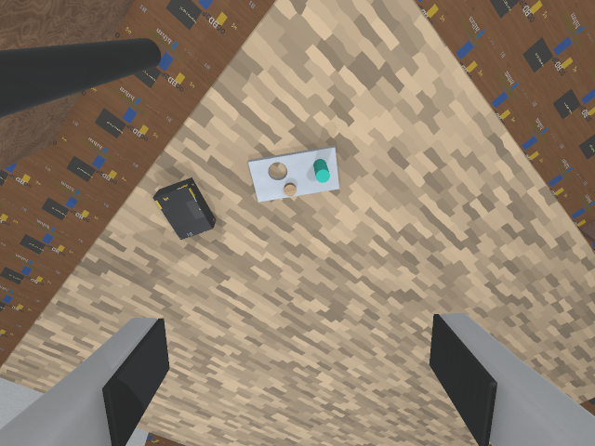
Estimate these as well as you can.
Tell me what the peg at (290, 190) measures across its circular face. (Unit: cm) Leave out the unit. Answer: 2
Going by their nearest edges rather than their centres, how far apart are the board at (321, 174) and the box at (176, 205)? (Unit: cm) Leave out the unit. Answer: 7
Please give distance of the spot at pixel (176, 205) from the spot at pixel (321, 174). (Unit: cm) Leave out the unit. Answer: 21
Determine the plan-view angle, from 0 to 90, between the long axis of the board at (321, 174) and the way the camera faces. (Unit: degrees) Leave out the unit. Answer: 85
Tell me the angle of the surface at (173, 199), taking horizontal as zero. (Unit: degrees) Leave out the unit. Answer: 0
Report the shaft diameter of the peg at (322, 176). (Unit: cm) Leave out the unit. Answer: 2
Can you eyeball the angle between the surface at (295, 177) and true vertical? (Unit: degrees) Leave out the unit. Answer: 89
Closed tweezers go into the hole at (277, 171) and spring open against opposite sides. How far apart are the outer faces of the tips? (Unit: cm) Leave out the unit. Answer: 3
